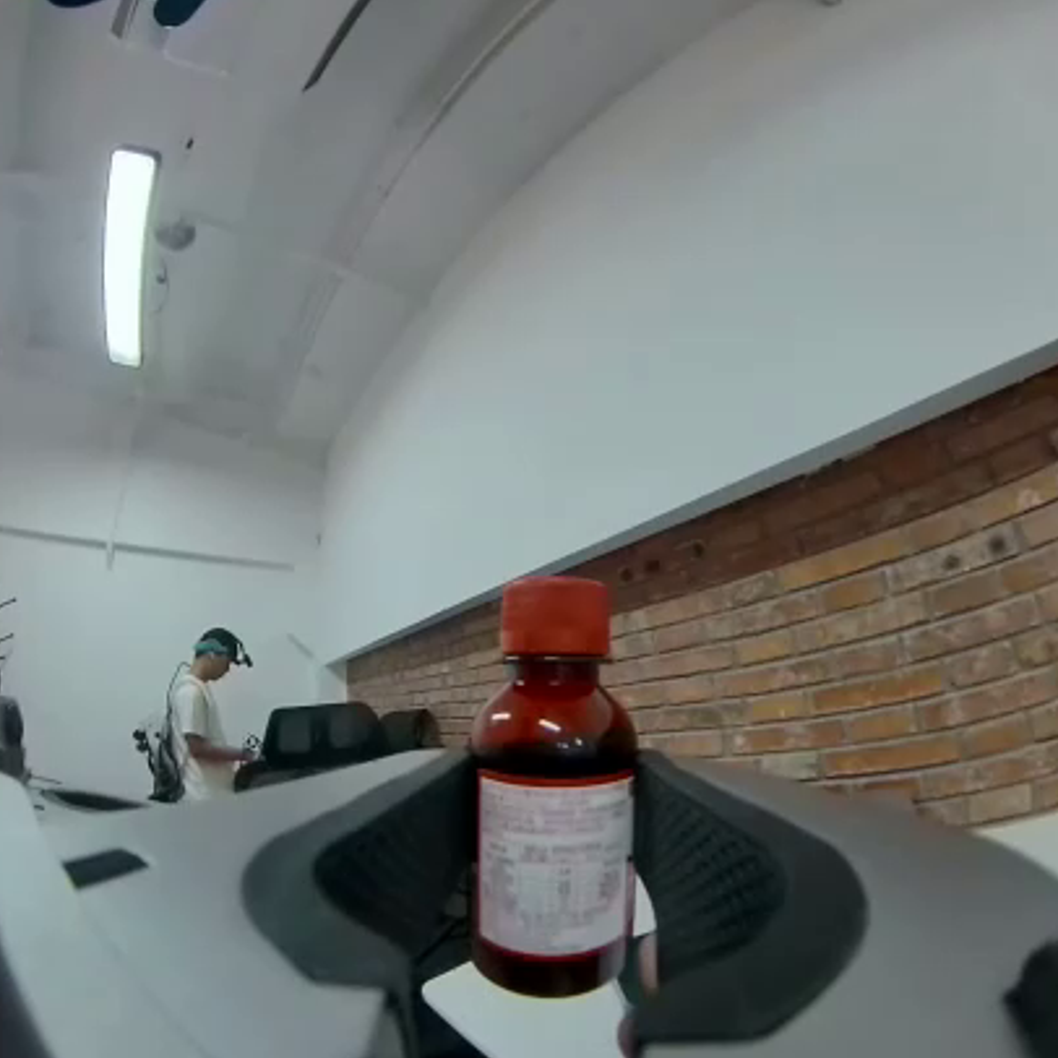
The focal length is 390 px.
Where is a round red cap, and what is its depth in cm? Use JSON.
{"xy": [548, 618], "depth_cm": 10.8}
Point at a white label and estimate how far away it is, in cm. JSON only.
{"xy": [553, 845], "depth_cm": 8.9}
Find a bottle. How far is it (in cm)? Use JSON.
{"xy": [553, 749], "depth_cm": 9.7}
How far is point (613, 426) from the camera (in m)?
0.85
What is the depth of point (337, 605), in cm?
224.3
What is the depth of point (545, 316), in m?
1.08
